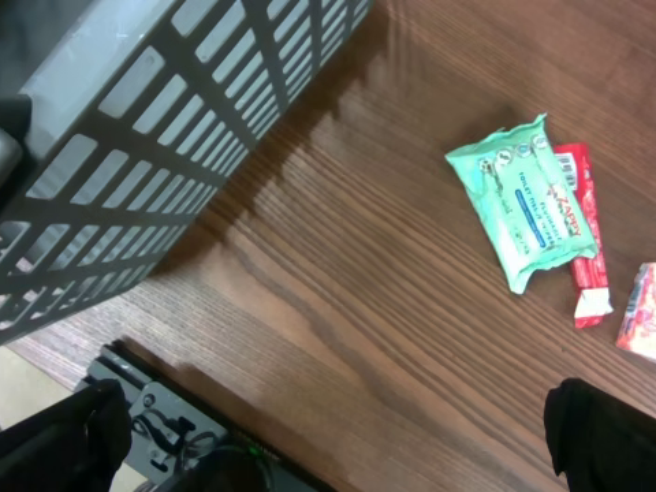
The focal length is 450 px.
Prompt: Report the depth value at the red packet at (571,155).
A. 6.9 inches
B. 14.5 inches
Response: B.

Prompt: Report the depth value at the grey plastic lattice basket at (52,202).
A. 34.6 inches
B. 6.0 inches
C. 10.8 inches
D. 19.3 inches
Response: B.

Prompt: What side-to-side motion aligns the claw with the red packet at (571,155)?
A. 7.5 inches left
B. 7.5 inches right
Response: B.

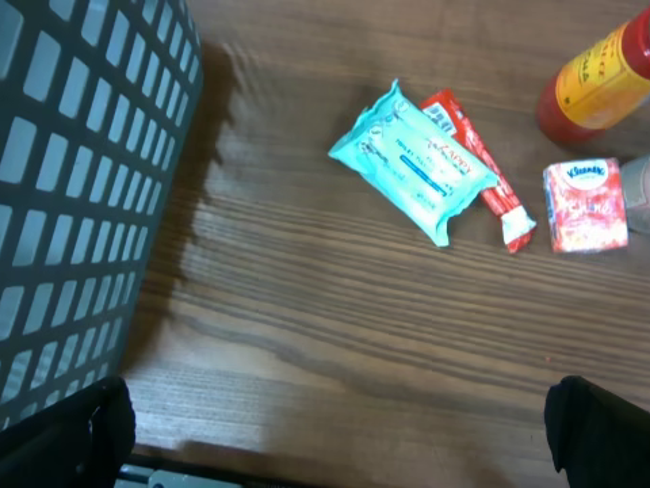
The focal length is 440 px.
Prompt: Report the depth value at the red stick pack at (440,106).
A. 8.3 inches
B. 15.1 inches
Response: B.

Prompt: Report the depth value at the light-blue wipes pack at (397,149).
A. 14.1 inches
B. 103.0 inches
C. 27.4 inches
D. 53.1 inches
Response: A.

Prompt: What side-to-side motion aligns the claw with the light-blue wipes pack at (397,149)?
A. 1.6 inches left
B. 1.6 inches right
Response: B.

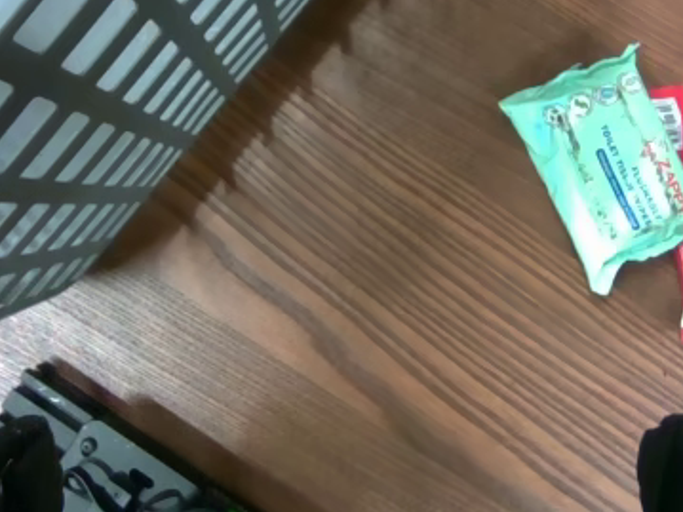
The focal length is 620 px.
Prompt: Report the depth value at the grey plastic lattice basket at (97,0).
A. 11.0 inches
B. 6.1 inches
Response: B.

Prompt: Report the depth value at the red packet at (676,99).
A. 14.5 inches
B. 25.6 inches
C. 8.2 inches
D. 45.2 inches
Response: A.

Prompt: What side-to-side motion aligns the claw with the red packet at (676,99)?
A. 7.5 inches right
B. 7.5 inches left
Response: A.

